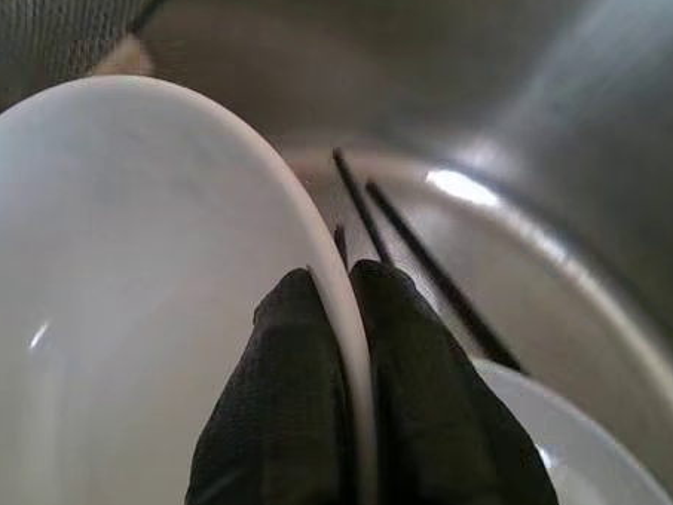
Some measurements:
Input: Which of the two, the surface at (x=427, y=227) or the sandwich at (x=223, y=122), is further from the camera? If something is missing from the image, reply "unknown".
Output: unknown
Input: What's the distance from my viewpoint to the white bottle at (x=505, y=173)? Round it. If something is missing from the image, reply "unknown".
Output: unknown
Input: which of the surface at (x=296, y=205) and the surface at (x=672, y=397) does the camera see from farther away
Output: The surface at (x=672, y=397)
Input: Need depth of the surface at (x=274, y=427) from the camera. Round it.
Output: 6 cm
